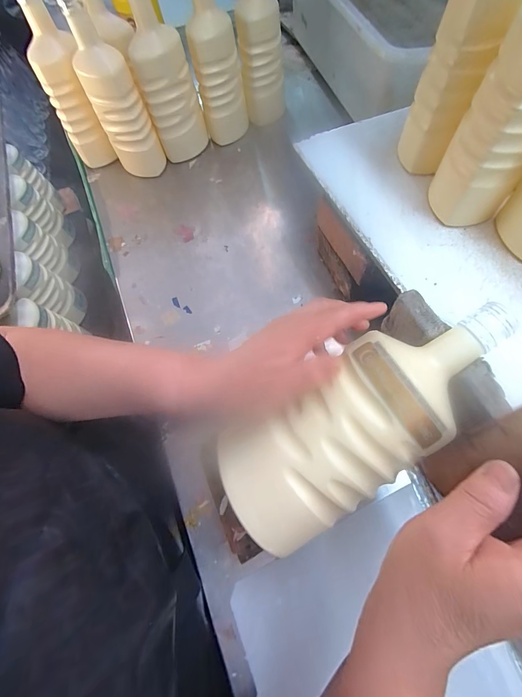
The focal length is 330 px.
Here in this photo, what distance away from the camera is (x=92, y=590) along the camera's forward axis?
9.51 inches

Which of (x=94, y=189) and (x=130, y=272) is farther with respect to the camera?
(x=94, y=189)

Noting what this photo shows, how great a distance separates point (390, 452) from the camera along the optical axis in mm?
240

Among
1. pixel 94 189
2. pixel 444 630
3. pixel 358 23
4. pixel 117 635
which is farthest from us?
pixel 94 189

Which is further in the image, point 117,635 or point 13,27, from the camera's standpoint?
point 13,27

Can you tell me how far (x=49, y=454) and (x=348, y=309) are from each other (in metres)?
0.253

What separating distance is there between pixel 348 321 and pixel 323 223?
0.221 metres

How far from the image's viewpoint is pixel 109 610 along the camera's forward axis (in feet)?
0.787

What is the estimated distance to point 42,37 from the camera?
1.337 ft

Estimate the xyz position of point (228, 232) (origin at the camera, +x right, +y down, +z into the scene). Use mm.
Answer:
(-49, -198, 512)

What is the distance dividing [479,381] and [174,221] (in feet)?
1.598

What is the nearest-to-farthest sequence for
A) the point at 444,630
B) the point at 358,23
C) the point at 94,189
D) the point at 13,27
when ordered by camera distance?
the point at 444,630 → the point at 358,23 → the point at 94,189 → the point at 13,27

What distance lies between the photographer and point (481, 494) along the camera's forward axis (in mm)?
192

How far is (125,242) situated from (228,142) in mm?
284

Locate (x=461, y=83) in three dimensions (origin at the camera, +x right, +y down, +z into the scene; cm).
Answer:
(19.2, -25.6, 26.5)

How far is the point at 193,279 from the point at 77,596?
13.94 inches

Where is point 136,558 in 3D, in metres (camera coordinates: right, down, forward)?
(-0.088, 0.147, 0.275)

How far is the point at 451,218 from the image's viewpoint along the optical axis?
0.322 metres

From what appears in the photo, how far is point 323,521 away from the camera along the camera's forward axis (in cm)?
26.1

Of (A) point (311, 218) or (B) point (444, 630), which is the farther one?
(A) point (311, 218)

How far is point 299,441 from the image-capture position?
25.1 cm

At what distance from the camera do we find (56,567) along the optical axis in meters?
0.236

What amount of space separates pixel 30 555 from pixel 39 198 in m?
0.800
